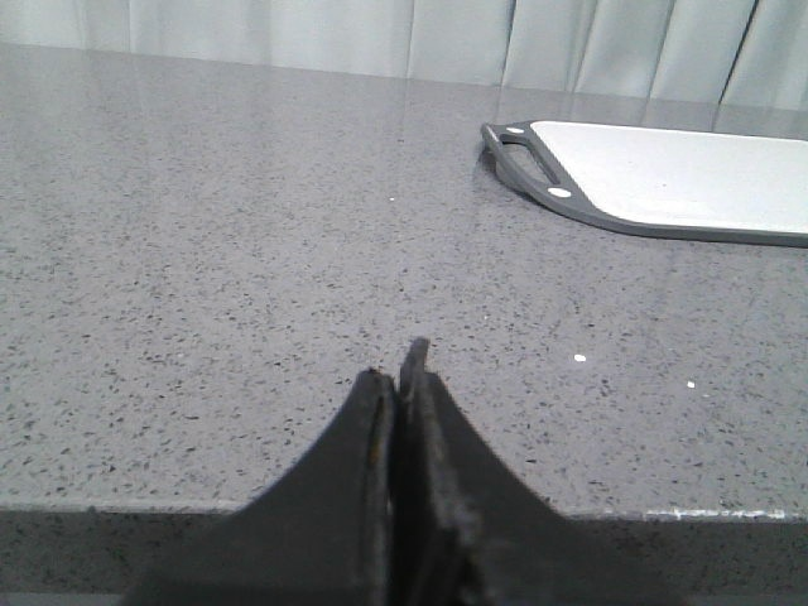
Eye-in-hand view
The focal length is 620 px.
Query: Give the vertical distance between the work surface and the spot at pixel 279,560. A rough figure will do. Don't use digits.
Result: ten centimetres
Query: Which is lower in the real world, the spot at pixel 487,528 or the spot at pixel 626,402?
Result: the spot at pixel 626,402
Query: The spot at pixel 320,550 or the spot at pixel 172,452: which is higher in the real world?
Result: the spot at pixel 320,550
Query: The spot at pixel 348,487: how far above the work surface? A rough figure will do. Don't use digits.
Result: nine centimetres
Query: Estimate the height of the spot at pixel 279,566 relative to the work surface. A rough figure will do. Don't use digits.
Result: ten centimetres
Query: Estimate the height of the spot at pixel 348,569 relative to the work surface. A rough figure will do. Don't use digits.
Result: ten centimetres
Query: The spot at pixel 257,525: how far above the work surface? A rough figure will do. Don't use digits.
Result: nine centimetres
